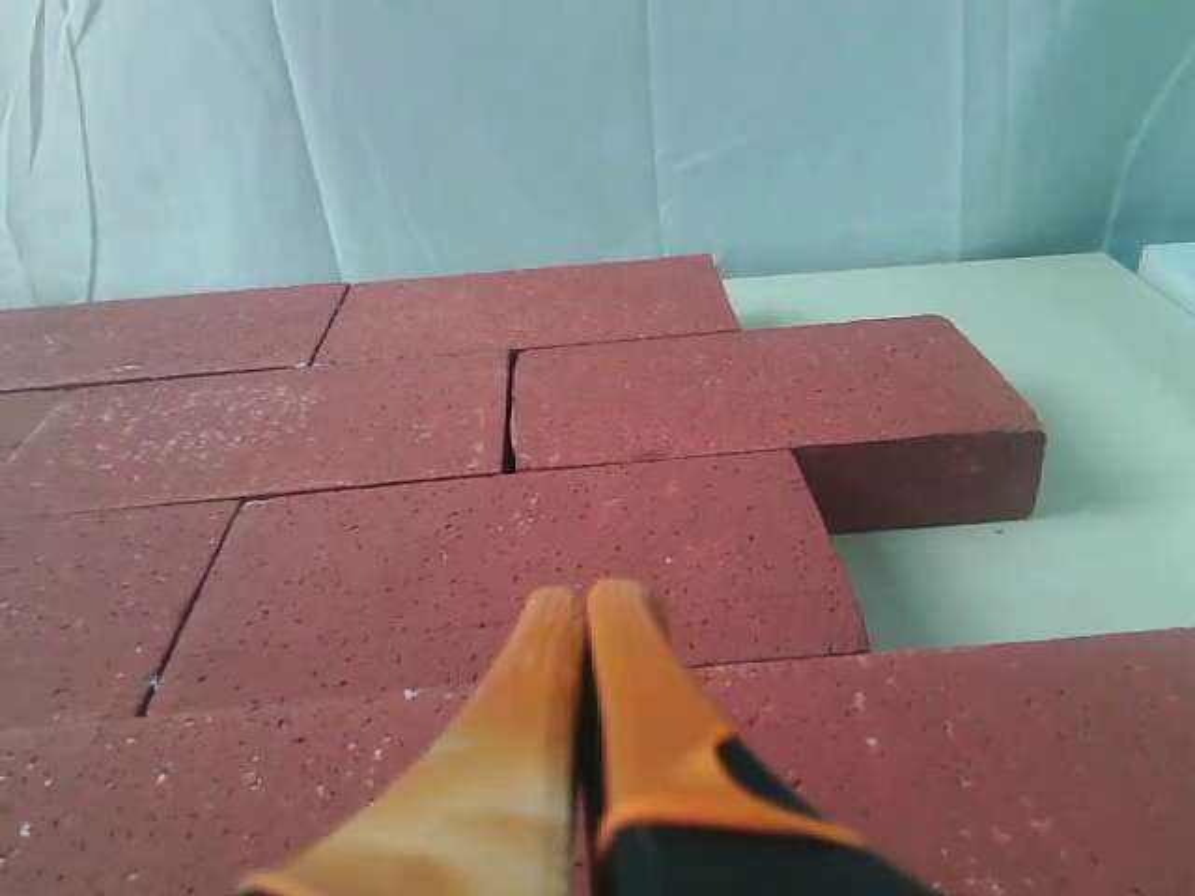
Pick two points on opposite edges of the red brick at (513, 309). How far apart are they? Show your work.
Actual span ~ 23.1 cm
Edge pixels: (336, 324), (723, 292)
Apparent span = sqrt((723 - 336)**2 + (324 - 292)**2) = 388 px
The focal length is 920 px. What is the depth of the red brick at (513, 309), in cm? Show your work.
Depth = focal length * actual span / apparent span = 920 * 23.1 / 388 = 54.8 cm
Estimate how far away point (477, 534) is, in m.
0.364
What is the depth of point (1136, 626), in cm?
36.7
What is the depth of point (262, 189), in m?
0.672
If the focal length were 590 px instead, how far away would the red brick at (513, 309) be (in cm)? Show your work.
Depth = focal length * actual span / apparent span = 590 * 23.1 / 388 = 35.1 cm
